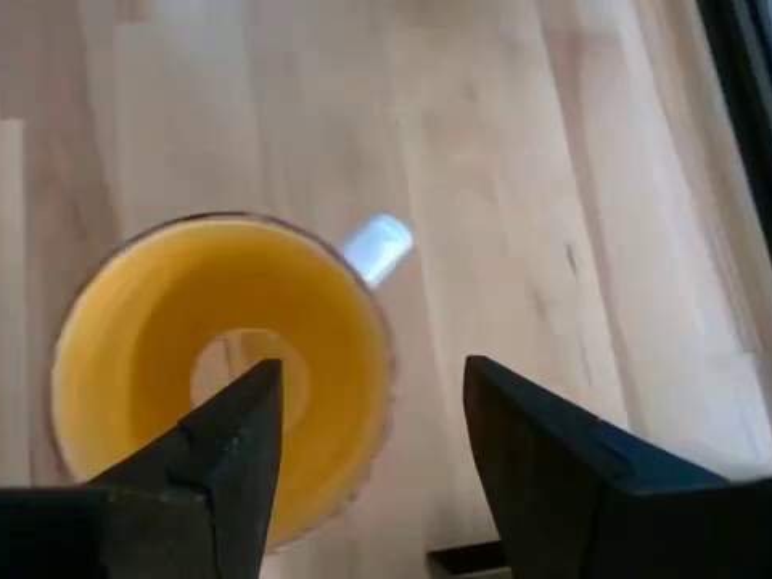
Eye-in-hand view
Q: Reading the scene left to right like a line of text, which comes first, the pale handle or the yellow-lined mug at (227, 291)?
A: The yellow-lined mug.
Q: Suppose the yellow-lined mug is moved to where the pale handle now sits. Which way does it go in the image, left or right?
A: Right.
